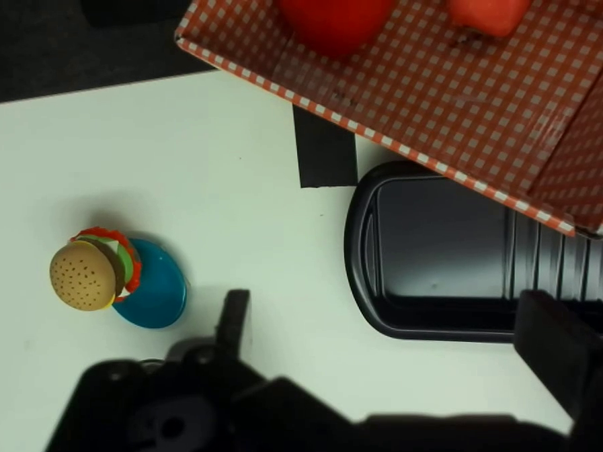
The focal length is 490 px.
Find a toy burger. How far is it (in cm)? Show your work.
Position in the image: (97, 262)
Opposite edges: (58, 296), (131, 244)
Apparent span = √((131 − 58)² + (296 − 244)²) = 90 px
True span ≈ 7.8 cm
Distance from the camera = focal length × true span / apparent span = 490 × 7.8 / 90 = 42.5 cm
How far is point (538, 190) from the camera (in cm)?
33.0
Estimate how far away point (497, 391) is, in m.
0.45
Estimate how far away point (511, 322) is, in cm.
40.8
